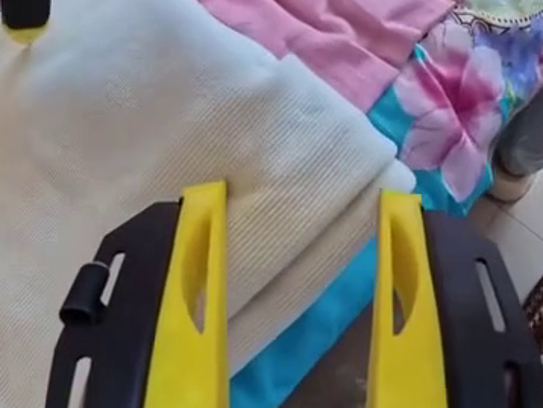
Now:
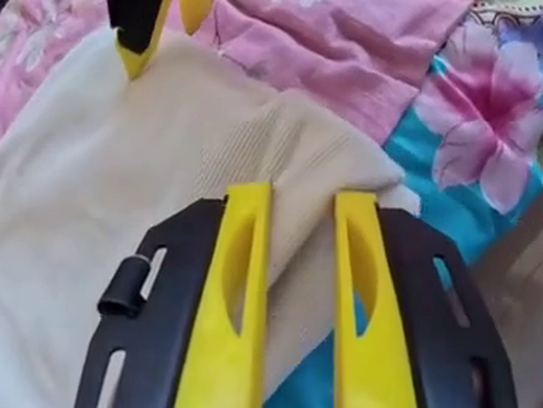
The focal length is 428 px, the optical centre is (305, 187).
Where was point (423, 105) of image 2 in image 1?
[402, 86]
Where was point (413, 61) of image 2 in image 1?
[397, 44]
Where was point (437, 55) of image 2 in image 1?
[419, 43]
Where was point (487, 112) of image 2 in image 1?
[456, 104]
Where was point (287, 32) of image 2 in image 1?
out of view
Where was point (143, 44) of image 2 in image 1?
moved
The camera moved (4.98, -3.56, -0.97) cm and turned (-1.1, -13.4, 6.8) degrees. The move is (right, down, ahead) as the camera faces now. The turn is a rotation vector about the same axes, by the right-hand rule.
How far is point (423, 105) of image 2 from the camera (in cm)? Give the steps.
Same point in image 1: (402, 86)
Lens distortion: small
Corrected for the turn = (402, 86) rotated by (1.1, 13.4, -6.8) degrees = (501, 50)
Parallax in x = 501 − 423 = 78 px
Pixels from centre = 501 − 305 = 196 px
Depth = (focal length × move right − pixels from centre × move ahead) / parallax = (428 × 4.98 − 196 × (-0.97)) / 78 = (2131.44 − (-190.12)) / 78 = 2321.56 / 78 = 29.8 cm
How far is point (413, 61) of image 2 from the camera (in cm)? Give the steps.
Same point in image 1: (397, 44)
Lens distortion: too large to triangulate
Depth ≈ 30.0 cm
